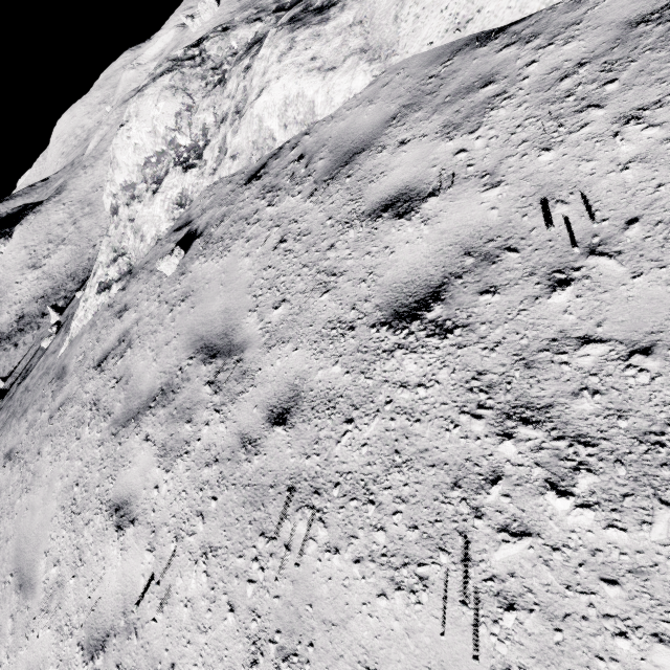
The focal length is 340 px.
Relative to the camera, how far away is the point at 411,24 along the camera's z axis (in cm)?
387

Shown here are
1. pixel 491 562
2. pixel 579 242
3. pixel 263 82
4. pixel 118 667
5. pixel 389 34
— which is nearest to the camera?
pixel 491 562

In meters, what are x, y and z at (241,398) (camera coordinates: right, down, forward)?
(-0.87, 0.59, 3.13)

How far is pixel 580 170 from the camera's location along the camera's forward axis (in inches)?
81.5

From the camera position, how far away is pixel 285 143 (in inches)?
199

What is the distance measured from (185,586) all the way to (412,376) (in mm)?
2432

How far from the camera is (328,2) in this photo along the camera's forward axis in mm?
5465

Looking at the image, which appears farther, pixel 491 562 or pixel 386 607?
pixel 386 607

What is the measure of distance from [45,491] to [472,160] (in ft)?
22.4

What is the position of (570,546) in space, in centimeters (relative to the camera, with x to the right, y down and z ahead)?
(102, 92, 145)

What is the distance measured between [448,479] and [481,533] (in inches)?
10.9

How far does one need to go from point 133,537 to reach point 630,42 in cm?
561

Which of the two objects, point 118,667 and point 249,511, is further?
point 118,667

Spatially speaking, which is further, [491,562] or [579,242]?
[579,242]

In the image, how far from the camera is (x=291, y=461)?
98.5 inches

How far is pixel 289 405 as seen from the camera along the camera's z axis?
2.73 m

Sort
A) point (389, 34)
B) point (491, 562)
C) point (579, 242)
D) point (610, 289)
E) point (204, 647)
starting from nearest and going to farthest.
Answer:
point (491, 562) < point (610, 289) < point (579, 242) < point (204, 647) < point (389, 34)

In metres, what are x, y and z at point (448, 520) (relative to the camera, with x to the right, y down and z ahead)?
(0.59, 0.97, 1.75)

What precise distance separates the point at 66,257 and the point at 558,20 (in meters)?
62.7

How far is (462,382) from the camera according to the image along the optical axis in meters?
1.99

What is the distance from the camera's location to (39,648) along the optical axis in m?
3.64

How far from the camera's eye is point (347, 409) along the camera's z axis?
2.39m

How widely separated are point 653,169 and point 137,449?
16.4ft
